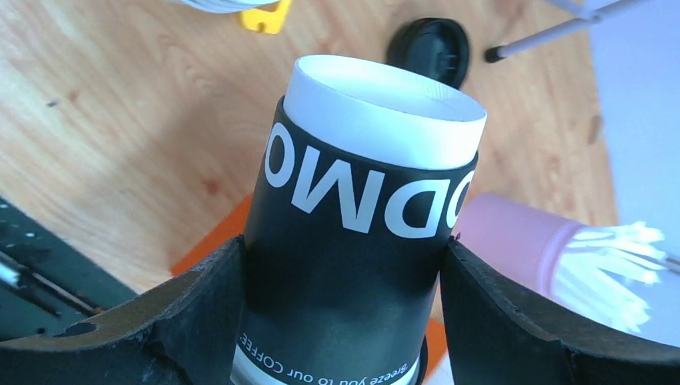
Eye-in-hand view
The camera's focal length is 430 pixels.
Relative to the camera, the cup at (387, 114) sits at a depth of 10.4 cm.
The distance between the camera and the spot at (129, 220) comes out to 37.5 cm.
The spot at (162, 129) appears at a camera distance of 36.9 cm.
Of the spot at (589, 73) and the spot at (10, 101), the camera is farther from the spot at (589, 73).
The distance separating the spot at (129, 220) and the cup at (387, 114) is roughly 33.5 cm.
